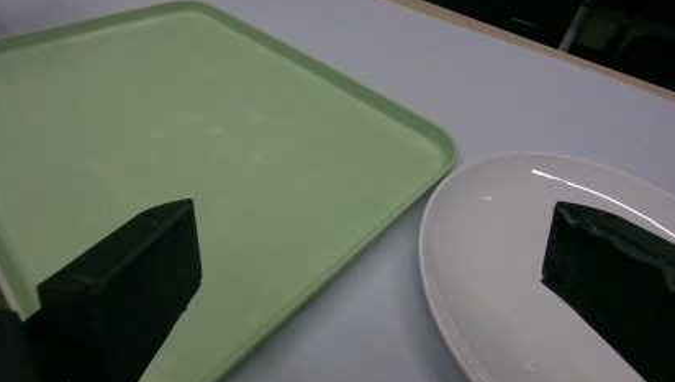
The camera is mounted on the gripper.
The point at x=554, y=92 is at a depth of 13.8 in.
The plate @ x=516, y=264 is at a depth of 8.1 in.
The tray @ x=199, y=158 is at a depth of 9.7 in.
